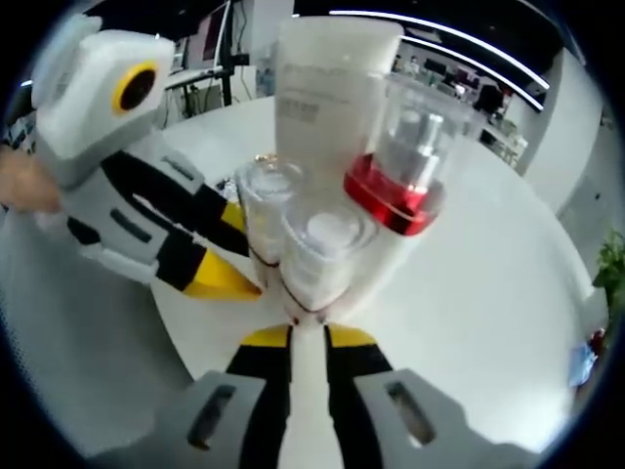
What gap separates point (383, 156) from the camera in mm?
65

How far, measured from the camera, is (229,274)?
0.106 m

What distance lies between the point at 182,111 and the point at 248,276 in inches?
71.46

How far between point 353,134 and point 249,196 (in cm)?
4.8

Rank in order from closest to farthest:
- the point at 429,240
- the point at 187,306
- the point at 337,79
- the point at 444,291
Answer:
the point at 337,79 < the point at 187,306 < the point at 444,291 < the point at 429,240

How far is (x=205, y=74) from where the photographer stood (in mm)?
410

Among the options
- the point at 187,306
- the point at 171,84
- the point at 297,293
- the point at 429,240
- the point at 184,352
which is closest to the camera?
the point at 297,293

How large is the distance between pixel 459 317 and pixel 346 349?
0.166 m

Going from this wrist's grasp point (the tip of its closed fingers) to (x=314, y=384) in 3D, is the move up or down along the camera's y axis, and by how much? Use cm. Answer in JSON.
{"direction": "down", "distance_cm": 5.9}

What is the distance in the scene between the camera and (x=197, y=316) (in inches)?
5.86

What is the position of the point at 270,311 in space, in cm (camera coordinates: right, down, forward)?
(-3.3, 6.5, 16.1)

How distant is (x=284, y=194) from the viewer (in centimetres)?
7.1

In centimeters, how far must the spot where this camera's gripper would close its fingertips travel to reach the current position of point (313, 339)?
3.7

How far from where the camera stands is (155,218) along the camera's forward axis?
0.085 m

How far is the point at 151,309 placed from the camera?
14.5 centimetres

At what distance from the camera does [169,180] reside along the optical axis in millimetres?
103

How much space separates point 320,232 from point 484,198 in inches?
17.83

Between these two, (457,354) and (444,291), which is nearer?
(457,354)

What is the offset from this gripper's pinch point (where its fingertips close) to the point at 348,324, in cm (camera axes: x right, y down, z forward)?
(2.0, 2.1, 3.1)

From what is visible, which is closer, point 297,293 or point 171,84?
point 297,293

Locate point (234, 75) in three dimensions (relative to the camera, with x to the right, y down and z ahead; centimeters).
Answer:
(-72.1, -150.9, 143.0)

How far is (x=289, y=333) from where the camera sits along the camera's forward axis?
0.094m

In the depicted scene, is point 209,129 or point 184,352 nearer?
point 184,352

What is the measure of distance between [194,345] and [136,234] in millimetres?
110

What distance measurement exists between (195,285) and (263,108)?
0.557 meters

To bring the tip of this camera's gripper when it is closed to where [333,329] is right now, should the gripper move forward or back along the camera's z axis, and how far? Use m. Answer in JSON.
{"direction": "back", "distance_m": 0.027}

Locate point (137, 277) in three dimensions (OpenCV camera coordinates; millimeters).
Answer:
(-83, 21, 71)
